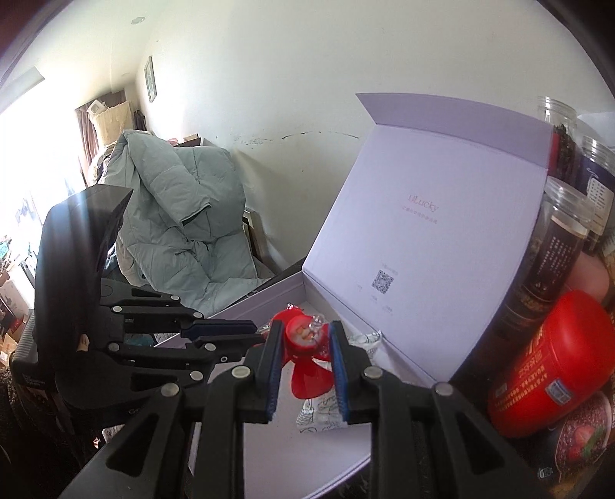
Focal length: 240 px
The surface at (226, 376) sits 0.075 m from the camera.
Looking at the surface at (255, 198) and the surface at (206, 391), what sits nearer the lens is the surface at (206, 391).
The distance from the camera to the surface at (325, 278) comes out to 0.283 m.
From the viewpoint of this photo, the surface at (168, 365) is 0.106 m away.
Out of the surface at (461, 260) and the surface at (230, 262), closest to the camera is the surface at (461, 260).
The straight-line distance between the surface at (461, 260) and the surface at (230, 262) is 0.734 m.
